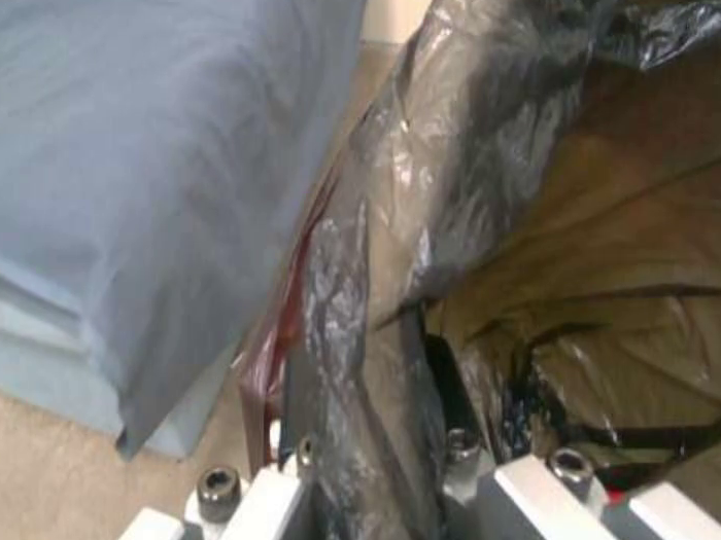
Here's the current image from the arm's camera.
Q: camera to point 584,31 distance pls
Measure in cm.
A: 13.0cm.
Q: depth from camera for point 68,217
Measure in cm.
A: 33.1cm.
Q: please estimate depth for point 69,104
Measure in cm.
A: 40.4cm.
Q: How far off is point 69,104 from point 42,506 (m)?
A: 0.357m.
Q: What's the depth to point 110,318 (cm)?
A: 32.4cm.
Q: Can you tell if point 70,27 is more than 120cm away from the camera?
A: No.
